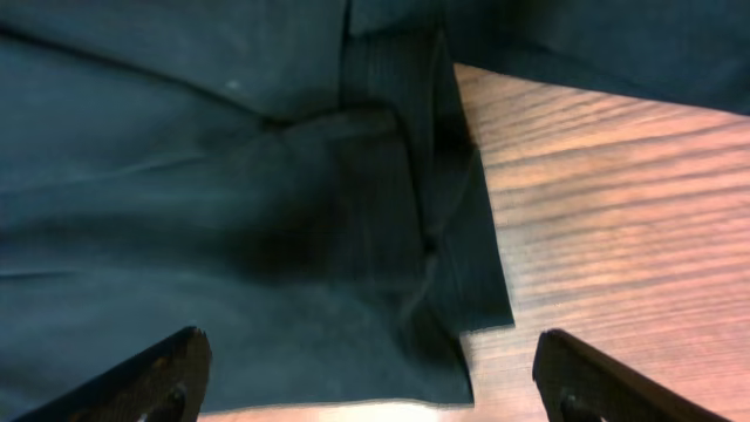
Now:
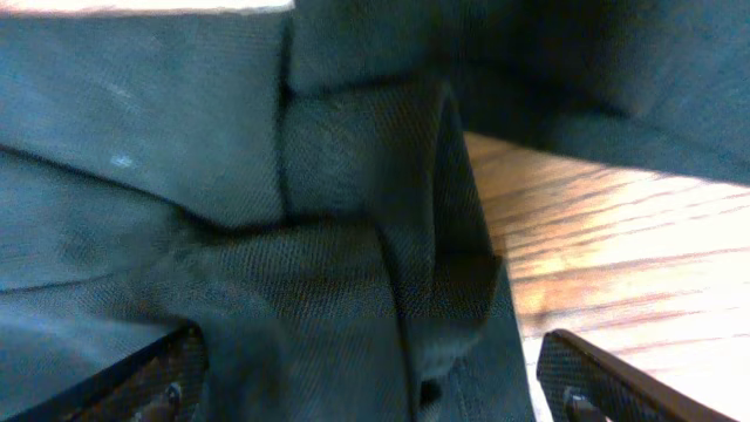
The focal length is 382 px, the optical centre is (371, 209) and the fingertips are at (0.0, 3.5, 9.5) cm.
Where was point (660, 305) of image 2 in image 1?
[582, 182]
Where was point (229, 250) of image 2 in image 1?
[303, 125]
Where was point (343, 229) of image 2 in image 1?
[376, 109]
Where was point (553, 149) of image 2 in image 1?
[509, 73]
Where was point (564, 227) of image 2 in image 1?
[519, 128]
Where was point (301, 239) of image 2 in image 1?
[349, 114]
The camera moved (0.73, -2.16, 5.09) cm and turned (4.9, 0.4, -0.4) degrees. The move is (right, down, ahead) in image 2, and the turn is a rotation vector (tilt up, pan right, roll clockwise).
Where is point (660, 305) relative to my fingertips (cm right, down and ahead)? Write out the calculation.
Same point in image 1: (582, 182)
Lens distortion: small
Corrected for the turn = (582, 182) rotated by (-4.9, -0.4, 0.4) degrees = (578, 216)
Disparity in y = 216 − 305 = -89 px
Pixels from centre = 216 − 209 = 7 px
Depth = (focal length × move down − pixels from centre × move ahead) / disparity = (382 × (-2.16) − 7 × 5.09) / (-89) = (-825.12 − 35.63) / (-89) = -860.75 / (-89) = 9.7 cm
Right of the camera = (x − centre x) × depth / focal length = (660 − 371) × 9.7 / 382 = 7.3 cm
Down from the camera = (y − centre y) × depth / focal length = (305 − 209) × 9.7 / 382 = 2.4 cm
Offset = (right, down, depth) − fingertips = (7.3, 2.4, 9.7) − (0.0, 3.5, 9.5) = (7.3, -1.1, 0.2) cm
Between the fingers? no
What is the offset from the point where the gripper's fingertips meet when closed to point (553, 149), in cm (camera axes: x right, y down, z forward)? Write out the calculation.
Same point in image 1: (509, 73)
Lens distortion: small
Corrected for the turn = (509, 73) rotated by (-4.9, -0.4, 0.4) degrees = (503, 110)
Disparity in x = 503 − 553 = -50 px
Pixels from centre = 503 − 371 = 132 px
Depth = (focal length × move right − pixels from centre × move ahead) / disparity = (382 × 0.73 − 132 × 5.09) / (-50) = (278.86 − 671.88) / (-50) = -393.02 / (-50) = 7.9 cm
Right of the camera = (x − centre x) × depth / focal length = (553 − 371) × 7.9 / 382 = 3.8 cm
Down from the camera = (y − centre y) × depth / focal length = (149 − 209) × 7.9 / 382 = -1.2 cm
Offset = (right, down, depth) − fingertips = (3.8, -1.2, 7.9) − (0.0, 3.5, 9.5) = (3.8, -4.7, -1.6) cm
Between the fingers? no
